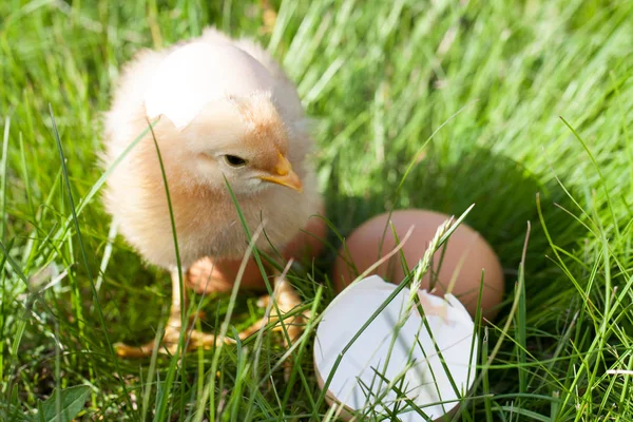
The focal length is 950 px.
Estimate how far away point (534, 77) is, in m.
0.418
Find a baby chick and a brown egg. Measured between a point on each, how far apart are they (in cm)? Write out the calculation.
Baby chick: at (207, 155), depth ≈ 27.6 cm
Brown egg: at (414, 249), depth ≈ 31.5 cm
Offset in the image plane ≈ 7.1 cm
Depth offset = 31.5 − 27.6 = 3.9 cm
Total distance = √(offset in the image plane² + depth offset²) = √(7.1² + 3.9²) = 8.1 cm
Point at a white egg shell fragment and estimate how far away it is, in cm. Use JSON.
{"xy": [203, 79], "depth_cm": 28.0}
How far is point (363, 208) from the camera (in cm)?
38.5
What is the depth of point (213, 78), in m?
0.280
